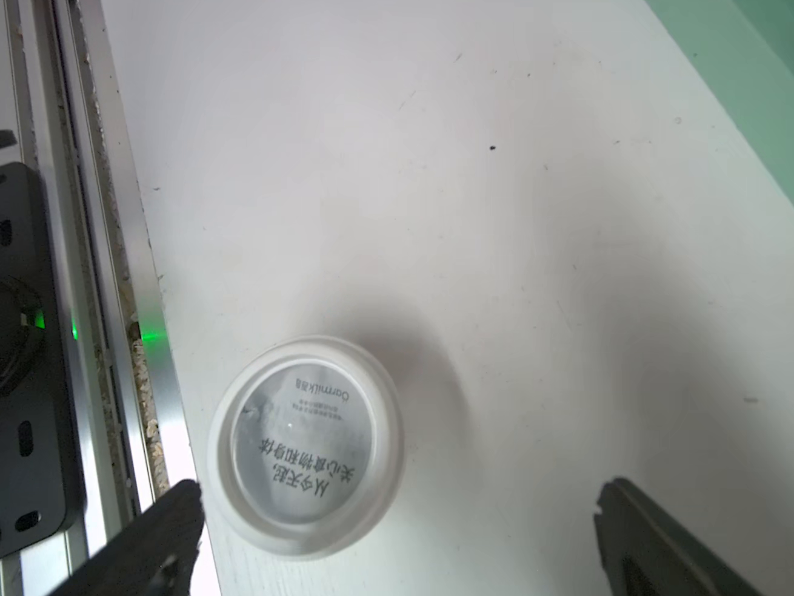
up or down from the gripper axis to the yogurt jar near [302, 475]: down
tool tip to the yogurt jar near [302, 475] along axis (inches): 1.3
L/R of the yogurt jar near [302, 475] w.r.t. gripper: left
